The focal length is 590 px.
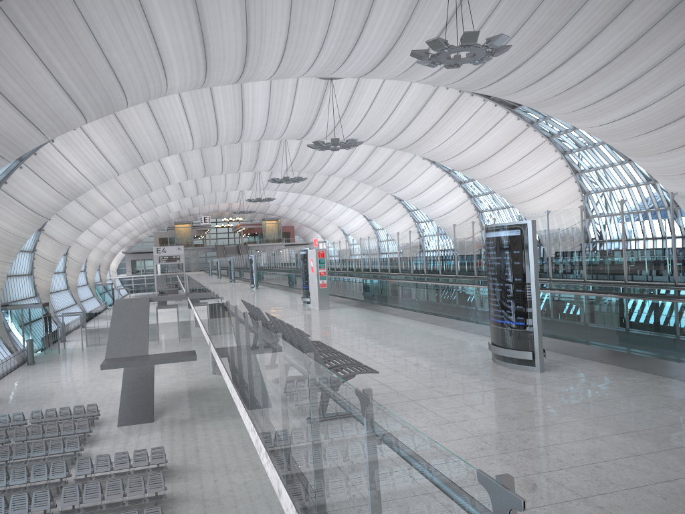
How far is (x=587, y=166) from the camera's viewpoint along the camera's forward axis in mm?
49530

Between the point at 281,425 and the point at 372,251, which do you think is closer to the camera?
the point at 281,425

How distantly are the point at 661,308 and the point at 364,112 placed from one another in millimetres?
41736

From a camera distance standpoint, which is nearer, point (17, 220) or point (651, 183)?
point (17, 220)

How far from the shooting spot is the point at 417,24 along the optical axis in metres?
28.8

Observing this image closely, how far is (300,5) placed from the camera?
85.7ft

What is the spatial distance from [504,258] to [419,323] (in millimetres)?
5497

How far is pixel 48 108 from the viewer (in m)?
26.0

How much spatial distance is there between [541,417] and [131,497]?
15.0 meters

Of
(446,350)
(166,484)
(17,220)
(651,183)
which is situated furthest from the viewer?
(651,183)

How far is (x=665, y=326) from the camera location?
22.3 ft

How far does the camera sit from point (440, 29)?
29409 millimetres

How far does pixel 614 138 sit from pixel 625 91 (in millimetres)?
5806

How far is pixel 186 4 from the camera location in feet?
79.7

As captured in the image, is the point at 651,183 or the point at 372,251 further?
the point at 651,183

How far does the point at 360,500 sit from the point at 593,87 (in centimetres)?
3631

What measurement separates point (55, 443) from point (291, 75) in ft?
73.0

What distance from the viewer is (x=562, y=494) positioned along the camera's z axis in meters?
3.74

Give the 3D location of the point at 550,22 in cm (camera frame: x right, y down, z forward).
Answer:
(1034, -1164, 2945)

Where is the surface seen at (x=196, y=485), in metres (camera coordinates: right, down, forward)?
(-4.33, 6.77, 17.59)

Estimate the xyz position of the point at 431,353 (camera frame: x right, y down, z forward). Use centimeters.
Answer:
(136, 148, 909)

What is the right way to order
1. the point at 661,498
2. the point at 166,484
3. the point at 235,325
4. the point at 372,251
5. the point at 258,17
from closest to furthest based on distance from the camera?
the point at 661,498 → the point at 235,325 → the point at 166,484 → the point at 372,251 → the point at 258,17

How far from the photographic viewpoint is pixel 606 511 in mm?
3469
